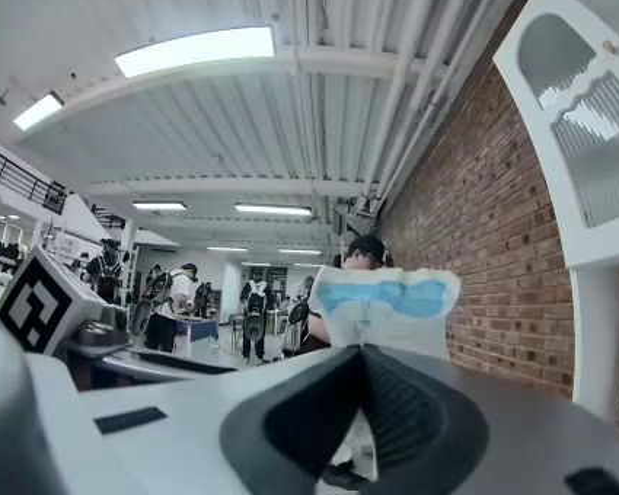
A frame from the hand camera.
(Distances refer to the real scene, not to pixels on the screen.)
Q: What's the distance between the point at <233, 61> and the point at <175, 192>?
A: 295.5 cm
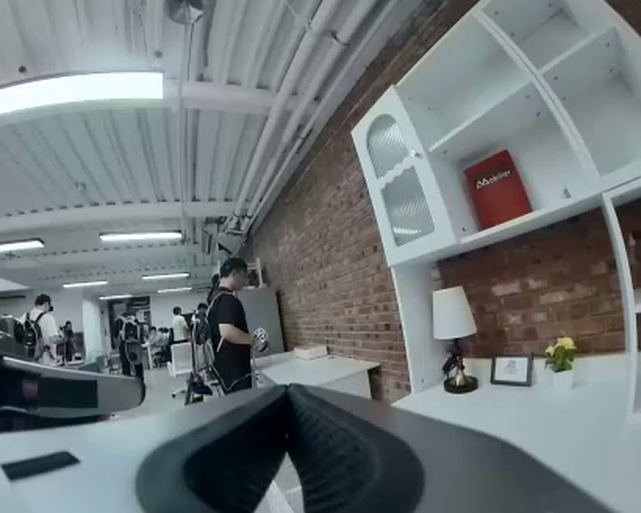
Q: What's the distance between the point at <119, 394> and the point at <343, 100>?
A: 199.0 cm
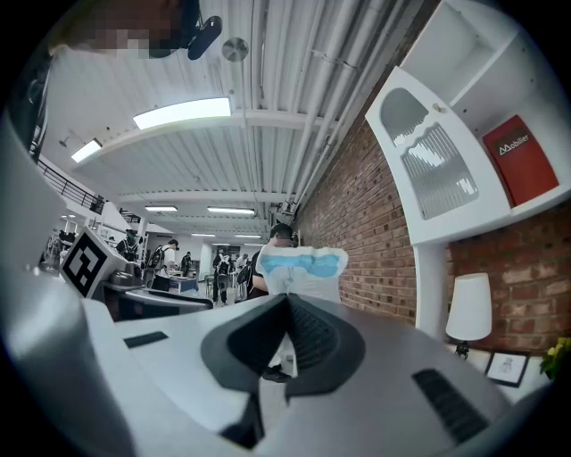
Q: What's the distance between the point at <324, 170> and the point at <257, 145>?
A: 111.3 cm
